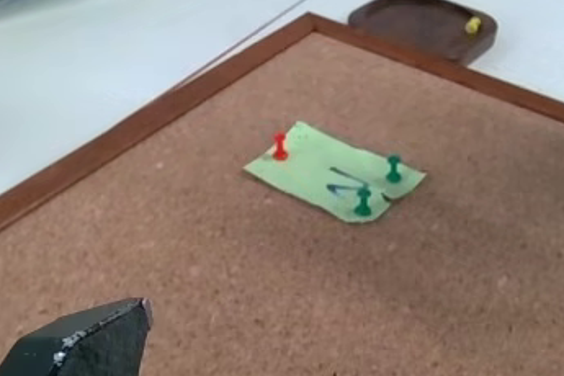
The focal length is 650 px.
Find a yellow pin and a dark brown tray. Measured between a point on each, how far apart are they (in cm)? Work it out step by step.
Yellow pin: pixel (473, 26), depth ~ 43.5 cm
Dark brown tray: pixel (425, 22), depth ~ 44.5 cm
Offset across the image ~ 3.1 cm
Depth offset = 44.5 - 43.5 = 1.0 cm
Straight-line distance = sqrt(offset across the image**2 + depth offset**2) = sqrt(3.1**2 + 1.0**2) = 3.3 cm
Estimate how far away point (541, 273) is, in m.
0.278
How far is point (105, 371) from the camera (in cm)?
8.6
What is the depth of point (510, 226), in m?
0.300
